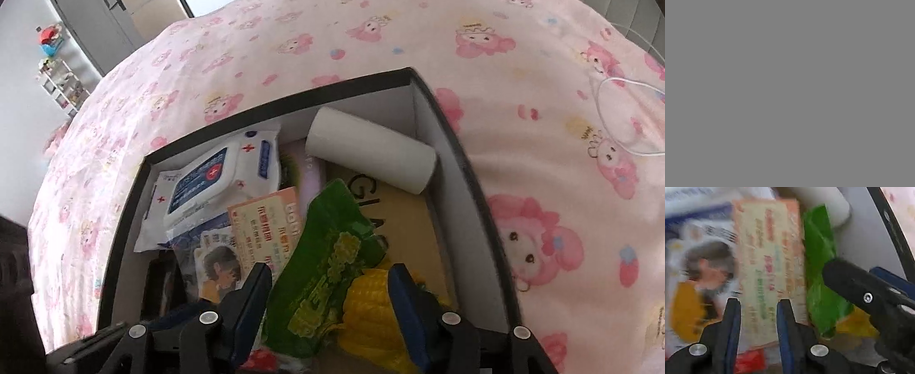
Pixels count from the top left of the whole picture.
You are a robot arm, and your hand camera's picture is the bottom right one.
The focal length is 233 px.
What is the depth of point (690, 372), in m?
0.066
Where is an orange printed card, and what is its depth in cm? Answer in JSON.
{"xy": [769, 257], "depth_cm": 16.8}
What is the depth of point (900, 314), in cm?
7.3
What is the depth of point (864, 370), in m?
0.068
